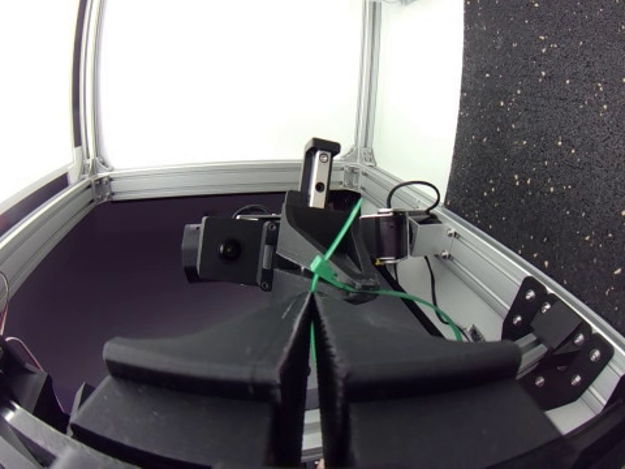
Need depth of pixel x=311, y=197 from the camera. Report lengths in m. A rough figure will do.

0.19 m

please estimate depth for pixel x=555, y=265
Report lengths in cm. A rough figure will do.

27 cm

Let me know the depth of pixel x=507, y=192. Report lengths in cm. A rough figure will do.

34 cm

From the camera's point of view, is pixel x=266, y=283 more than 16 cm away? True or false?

true

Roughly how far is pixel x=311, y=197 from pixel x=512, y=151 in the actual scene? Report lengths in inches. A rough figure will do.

12 in

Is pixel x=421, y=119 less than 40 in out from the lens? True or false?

true

